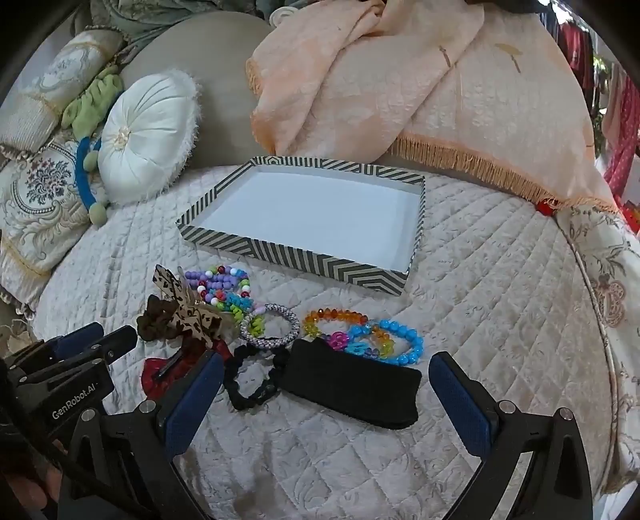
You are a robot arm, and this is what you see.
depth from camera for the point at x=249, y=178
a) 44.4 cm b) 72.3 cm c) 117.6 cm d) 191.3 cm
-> a
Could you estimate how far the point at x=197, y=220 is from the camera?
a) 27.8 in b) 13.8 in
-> b
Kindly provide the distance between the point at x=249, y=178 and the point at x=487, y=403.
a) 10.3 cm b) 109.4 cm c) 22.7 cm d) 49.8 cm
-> d
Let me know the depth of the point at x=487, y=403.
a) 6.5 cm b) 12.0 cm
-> a
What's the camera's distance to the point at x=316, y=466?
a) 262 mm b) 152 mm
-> b
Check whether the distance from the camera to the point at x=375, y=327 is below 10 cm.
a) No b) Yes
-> a
